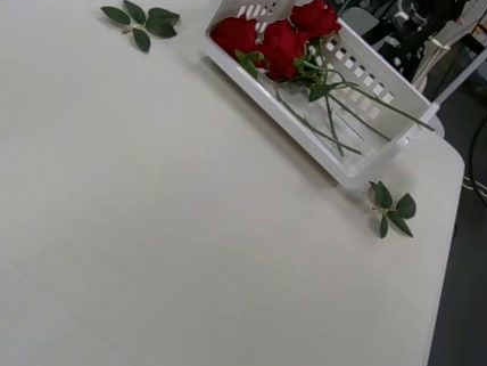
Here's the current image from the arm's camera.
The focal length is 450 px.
Query: Planning a pinch grasp: is the red rose at pixel (315, 19) narrower than the 0.12 m finger gap? (yes/no)
Result: Yes.
Query: Say the depth of the red flower at pixel (281, 45).
Result: 0.768 m.
Query: how far between the red rose at pixel (315, 19) and the red flower at pixel (281, 45)
Result: 0.073 m.
